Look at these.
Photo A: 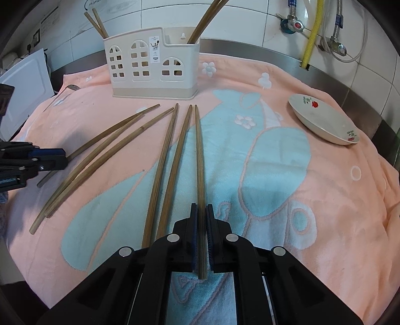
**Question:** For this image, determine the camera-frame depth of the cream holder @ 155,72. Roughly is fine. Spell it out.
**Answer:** twenty-two centimetres

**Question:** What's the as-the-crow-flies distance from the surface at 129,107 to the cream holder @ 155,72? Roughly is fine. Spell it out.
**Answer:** eight centimetres

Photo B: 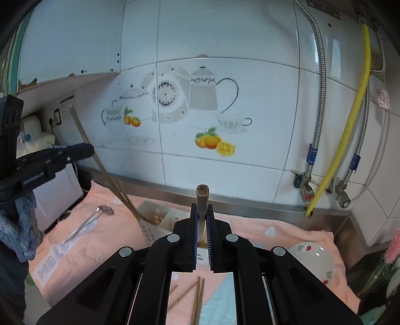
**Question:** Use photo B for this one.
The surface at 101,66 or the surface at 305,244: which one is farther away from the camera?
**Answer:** the surface at 305,244

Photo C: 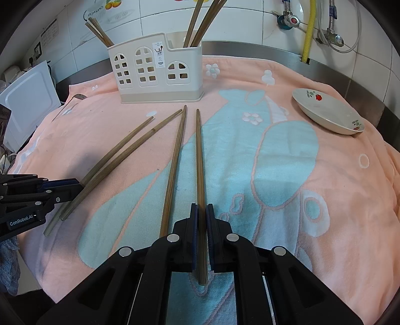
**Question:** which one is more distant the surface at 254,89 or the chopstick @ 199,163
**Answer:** the surface at 254,89

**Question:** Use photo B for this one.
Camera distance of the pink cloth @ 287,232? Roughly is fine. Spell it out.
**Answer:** thirty-seven centimetres

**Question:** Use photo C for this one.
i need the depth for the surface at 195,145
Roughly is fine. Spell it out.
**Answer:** eighteen centimetres

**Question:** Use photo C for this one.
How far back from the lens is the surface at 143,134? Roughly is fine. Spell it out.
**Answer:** twenty-one centimetres

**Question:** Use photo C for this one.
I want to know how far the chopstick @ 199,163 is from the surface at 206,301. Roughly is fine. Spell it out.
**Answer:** thirteen centimetres

